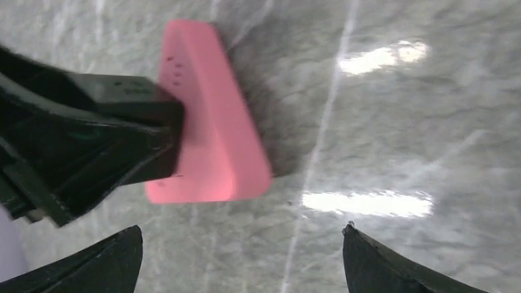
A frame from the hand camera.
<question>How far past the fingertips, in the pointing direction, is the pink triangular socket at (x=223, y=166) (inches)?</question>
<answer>2.7 inches</answer>
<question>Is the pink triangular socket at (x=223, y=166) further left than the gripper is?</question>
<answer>yes</answer>
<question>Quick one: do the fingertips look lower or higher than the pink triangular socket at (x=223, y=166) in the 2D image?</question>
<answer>lower</answer>
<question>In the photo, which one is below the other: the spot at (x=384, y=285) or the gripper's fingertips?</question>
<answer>the spot at (x=384, y=285)</answer>
